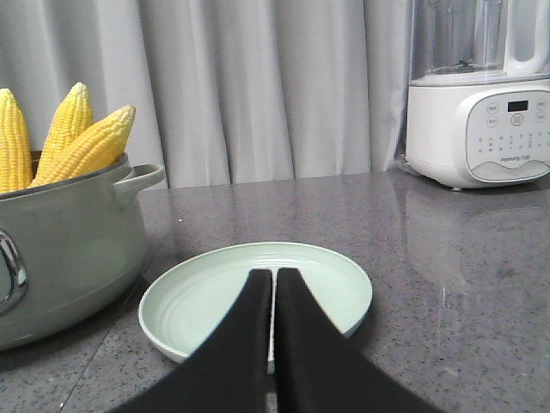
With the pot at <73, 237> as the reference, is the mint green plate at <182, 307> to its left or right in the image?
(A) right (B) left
A

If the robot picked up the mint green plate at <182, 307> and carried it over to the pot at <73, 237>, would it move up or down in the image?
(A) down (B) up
B

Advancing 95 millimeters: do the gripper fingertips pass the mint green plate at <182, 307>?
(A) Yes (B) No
B

